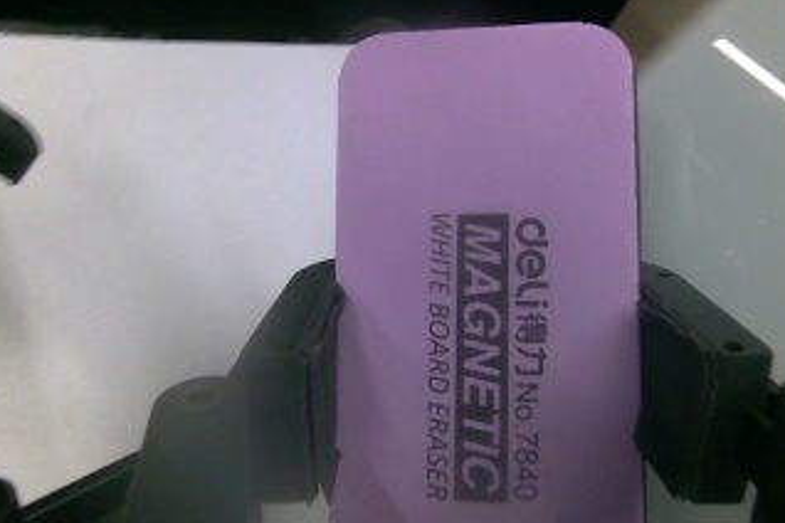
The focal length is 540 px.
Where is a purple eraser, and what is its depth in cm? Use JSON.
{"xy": [492, 469], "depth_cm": 8.6}
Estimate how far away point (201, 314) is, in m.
0.243
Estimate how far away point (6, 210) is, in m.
0.240
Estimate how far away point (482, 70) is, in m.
0.090
